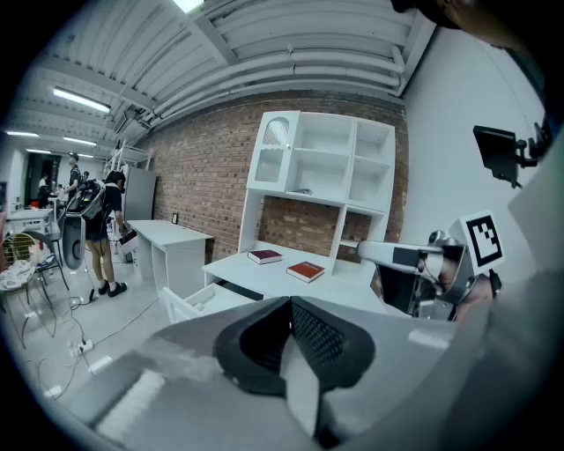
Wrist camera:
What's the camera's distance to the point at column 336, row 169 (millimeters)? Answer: Its depth is about 987 mm.
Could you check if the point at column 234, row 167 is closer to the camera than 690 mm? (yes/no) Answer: no
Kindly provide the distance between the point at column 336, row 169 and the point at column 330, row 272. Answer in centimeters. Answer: About 80.0 cm apart.
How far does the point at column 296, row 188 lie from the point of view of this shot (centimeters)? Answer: Its depth is about 108.3 cm.
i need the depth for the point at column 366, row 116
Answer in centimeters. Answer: It's about 92.3 cm away.
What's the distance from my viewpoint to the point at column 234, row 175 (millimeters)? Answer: It's about 1304 mm away.
